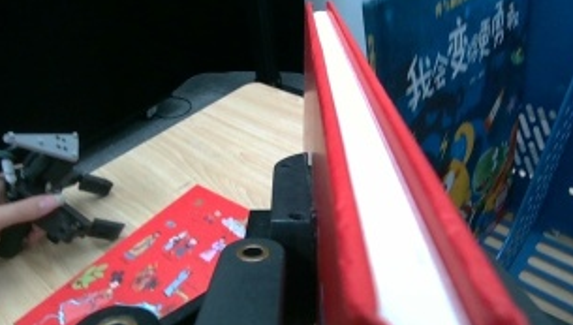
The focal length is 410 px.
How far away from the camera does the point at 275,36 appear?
5.739ft

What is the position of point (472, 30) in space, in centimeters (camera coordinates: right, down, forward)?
(13.6, -9.6, 29.4)

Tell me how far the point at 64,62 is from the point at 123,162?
3.258 ft

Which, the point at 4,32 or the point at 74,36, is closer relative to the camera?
the point at 4,32

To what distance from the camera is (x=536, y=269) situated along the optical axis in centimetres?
40.6

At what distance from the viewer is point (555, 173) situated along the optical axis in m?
0.411

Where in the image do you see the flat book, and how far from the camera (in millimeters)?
(143, 275), 431 millimeters

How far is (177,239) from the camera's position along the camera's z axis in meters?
0.466

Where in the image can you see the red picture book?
(374, 218)

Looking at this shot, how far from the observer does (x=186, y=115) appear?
196.4 centimetres

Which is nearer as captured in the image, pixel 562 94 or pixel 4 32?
pixel 562 94

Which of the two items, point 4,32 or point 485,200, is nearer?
point 485,200

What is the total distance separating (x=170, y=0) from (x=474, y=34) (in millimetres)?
1559

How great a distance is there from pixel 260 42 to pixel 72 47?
71.5 cm

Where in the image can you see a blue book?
[451,96]

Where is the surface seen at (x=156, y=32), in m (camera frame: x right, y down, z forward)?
(-0.520, -0.522, 1.649)

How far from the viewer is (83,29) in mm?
1419

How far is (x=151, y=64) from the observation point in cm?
169.5

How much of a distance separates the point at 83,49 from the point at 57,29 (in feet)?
0.369

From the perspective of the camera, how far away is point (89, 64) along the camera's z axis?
1.490 meters
